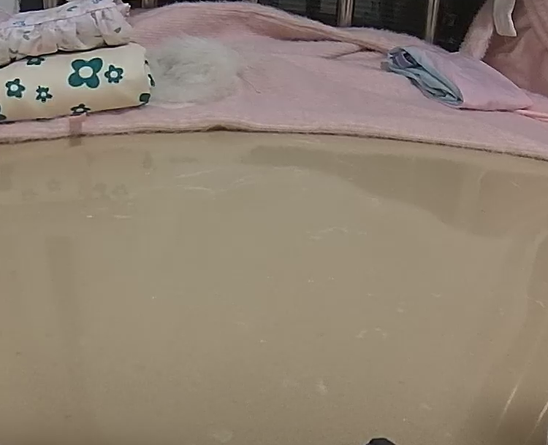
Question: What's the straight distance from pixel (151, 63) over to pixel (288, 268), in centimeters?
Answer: That's roughly 28.7 cm.

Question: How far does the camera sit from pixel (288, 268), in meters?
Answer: It's 0.246 m away.

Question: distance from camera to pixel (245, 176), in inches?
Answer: I'd estimate 13.3 in.

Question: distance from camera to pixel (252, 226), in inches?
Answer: Estimated at 11.0 in.

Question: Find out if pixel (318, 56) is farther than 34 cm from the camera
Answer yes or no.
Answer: yes

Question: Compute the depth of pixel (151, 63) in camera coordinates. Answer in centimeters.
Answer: Estimated at 45.7 cm.

